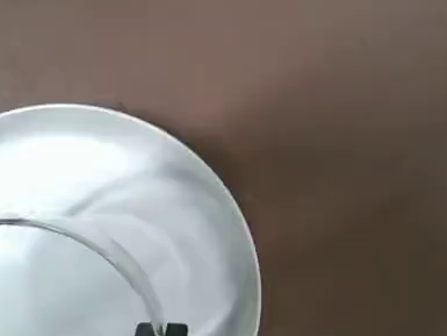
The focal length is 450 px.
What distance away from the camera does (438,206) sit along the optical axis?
0.796ft

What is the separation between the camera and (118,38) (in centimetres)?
22.2

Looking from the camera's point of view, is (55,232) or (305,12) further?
(305,12)

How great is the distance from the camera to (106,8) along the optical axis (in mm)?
221

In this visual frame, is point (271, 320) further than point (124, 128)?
Yes

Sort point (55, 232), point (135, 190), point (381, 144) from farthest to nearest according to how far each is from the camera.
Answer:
point (381, 144)
point (135, 190)
point (55, 232)

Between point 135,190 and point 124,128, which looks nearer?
point 124,128

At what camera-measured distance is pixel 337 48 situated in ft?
0.77

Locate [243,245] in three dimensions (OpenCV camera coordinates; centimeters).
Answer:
(0.9, 3.8, 21.6)

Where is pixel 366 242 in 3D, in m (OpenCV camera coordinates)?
(0.074, 0.039, 0.240)

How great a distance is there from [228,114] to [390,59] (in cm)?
8.6

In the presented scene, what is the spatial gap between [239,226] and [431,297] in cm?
11.6

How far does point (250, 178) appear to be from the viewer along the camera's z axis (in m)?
0.23

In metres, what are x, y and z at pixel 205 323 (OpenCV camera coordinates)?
(-0.010, 0.080, 0.226)

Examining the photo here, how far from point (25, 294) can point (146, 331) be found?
0.07 meters

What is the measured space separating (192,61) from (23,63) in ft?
0.27

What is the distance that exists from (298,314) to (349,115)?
0.11 m

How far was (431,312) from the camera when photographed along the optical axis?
0.806 feet

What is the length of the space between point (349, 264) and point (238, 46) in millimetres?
126

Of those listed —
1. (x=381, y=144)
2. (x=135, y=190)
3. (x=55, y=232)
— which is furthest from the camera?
(x=381, y=144)

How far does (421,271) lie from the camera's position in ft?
0.80

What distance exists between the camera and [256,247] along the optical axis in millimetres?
234

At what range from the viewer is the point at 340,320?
0.24 metres
